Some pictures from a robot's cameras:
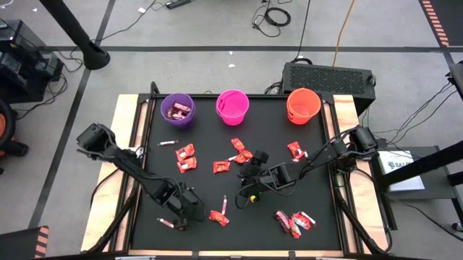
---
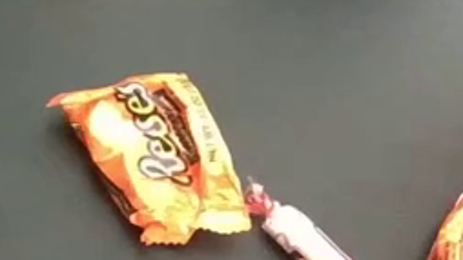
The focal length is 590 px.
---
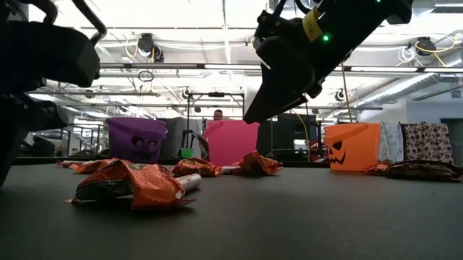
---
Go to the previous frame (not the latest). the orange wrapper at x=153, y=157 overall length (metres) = 0.062
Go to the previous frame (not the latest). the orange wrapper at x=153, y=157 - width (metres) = 0.044
